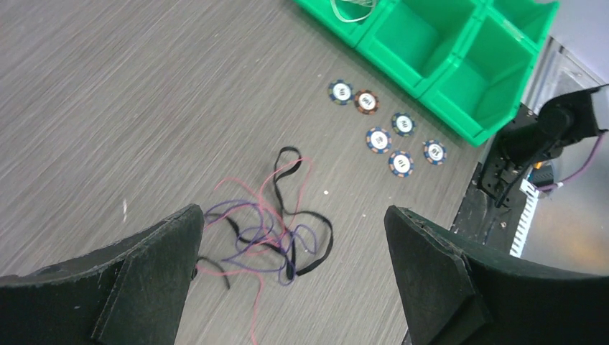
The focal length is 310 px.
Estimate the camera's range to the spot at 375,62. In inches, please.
17.9
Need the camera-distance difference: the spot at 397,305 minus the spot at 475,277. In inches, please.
13.2
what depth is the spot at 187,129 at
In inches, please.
15.1
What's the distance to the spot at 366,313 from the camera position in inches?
15.6
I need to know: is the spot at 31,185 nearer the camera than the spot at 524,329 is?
no
